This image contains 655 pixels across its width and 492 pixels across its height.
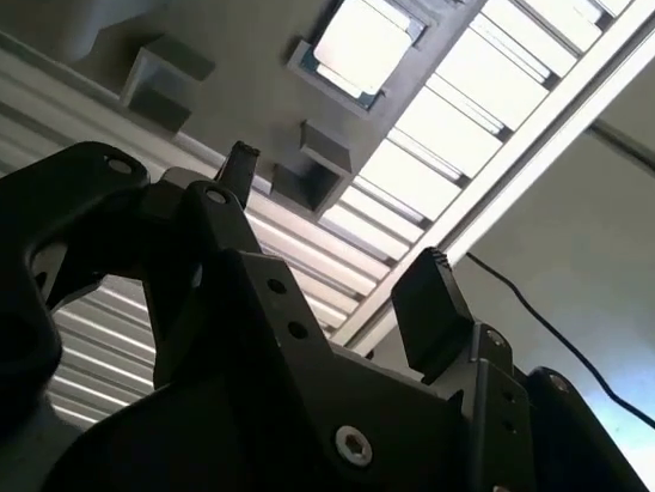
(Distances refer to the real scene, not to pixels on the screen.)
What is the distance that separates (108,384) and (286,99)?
0.307m

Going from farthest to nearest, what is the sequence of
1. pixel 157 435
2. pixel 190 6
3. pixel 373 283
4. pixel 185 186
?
pixel 373 283 > pixel 190 6 > pixel 185 186 > pixel 157 435

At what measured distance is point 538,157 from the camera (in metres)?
0.307

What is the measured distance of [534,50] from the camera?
0.273 meters

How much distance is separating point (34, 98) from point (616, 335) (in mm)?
1743

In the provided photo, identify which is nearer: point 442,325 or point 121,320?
point 442,325

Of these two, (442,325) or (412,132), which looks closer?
(442,325)

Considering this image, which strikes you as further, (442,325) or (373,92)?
(373,92)

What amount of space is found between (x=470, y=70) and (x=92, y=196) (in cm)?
25.0

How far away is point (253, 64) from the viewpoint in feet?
0.875

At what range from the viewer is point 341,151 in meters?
0.284

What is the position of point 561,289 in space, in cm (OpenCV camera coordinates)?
(71.2, 13.1, 144.5)

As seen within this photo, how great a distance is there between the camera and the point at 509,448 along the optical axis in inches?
3.08

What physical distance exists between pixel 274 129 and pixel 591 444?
0.785ft

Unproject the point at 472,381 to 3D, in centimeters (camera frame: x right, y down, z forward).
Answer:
(2.9, 2.7, 9.5)

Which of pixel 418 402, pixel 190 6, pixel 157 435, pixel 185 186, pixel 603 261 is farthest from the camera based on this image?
pixel 603 261

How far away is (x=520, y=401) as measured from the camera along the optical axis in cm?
9.3

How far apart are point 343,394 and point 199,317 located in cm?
3.4

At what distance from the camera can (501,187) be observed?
0.322m

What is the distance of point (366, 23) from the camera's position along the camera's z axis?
0.243 metres

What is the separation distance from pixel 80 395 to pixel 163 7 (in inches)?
13.68

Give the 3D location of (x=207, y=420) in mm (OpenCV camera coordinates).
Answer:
(-17, 25, 68)

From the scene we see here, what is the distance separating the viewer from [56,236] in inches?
3.04
